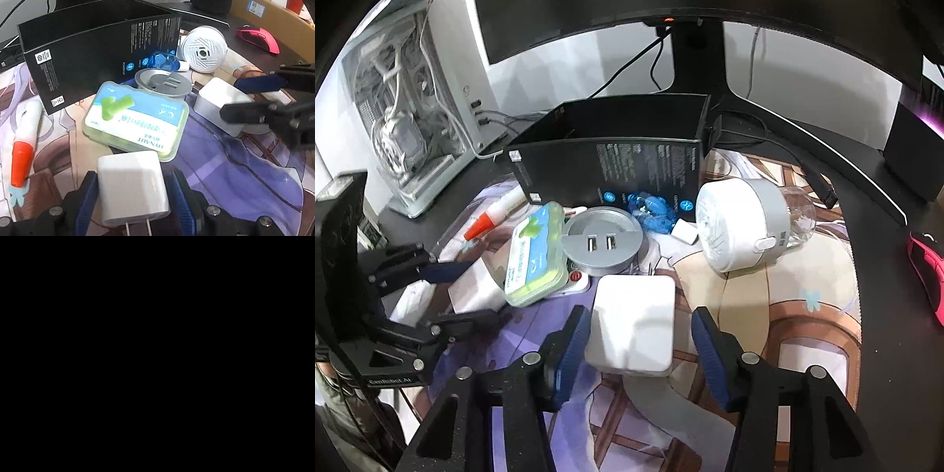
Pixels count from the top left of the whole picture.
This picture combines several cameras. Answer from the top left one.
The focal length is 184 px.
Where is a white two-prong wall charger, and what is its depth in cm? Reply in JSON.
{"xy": [132, 188], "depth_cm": 10.4}
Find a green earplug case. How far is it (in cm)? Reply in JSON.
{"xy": [134, 120], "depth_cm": 14.2}
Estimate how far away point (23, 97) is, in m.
0.194
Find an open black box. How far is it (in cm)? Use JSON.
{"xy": [103, 45], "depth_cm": 15.8}
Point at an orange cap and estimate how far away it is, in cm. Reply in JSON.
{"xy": [22, 163], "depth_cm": 12.5}
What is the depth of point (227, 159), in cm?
14.7
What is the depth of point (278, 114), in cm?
10.1
